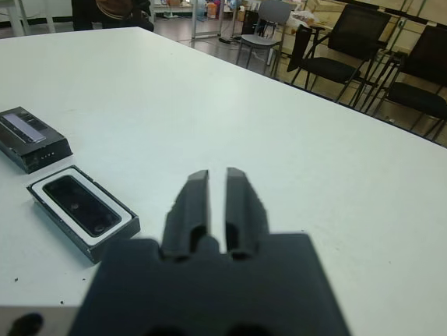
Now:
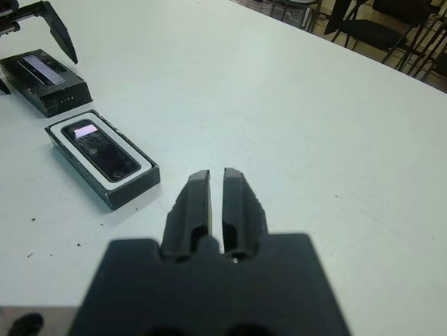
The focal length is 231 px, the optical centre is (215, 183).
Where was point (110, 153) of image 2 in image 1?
[91, 208]
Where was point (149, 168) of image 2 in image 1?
[130, 219]
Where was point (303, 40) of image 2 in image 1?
[267, 85]
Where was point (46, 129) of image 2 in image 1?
[28, 187]
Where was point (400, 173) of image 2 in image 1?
[357, 203]
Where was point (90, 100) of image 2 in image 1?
[70, 153]
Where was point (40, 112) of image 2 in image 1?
[20, 169]
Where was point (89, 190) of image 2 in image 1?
[70, 245]
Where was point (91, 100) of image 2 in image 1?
[71, 153]
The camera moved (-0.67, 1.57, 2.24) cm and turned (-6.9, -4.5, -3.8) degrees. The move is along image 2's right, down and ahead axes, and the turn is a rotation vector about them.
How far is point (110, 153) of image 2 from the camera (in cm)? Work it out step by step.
In image 1: (91, 208)
Lens distortion: small
Without the rotation = (91, 208) rotated by (6.9, 4.5, 3.8) degrees = (113, 172)
Parallax in y = 172 - 153 = 19 px
Pixels from centre = 172 - 183 = -11 px
Depth = (focal length * move down - pixels from centre * move ahead) / parallax = (231 * 1.57 - (-11) * 2.24) / 19 = (362.67 - (-24.64)) / 19 = 387.31 / 19 = 20.4 cm
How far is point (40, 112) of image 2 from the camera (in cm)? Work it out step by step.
In image 1: (20, 169)
Lens distortion: small
Without the rotation = (20, 169) rotated by (6.9, 4.5, 3.8) degrees = (48, 131)
Parallax in y = 131 - 112 = 19 px
Pixels from centre = 131 - 183 = -52 px
Depth = (focal length * move down - pixels from centre * move ahead) / parallax = (231 * 1.57 - (-52) * 2.24) / 19 = (362.67 - (-116.48)) / 19 = 479.15 / 19 = 25.2 cm
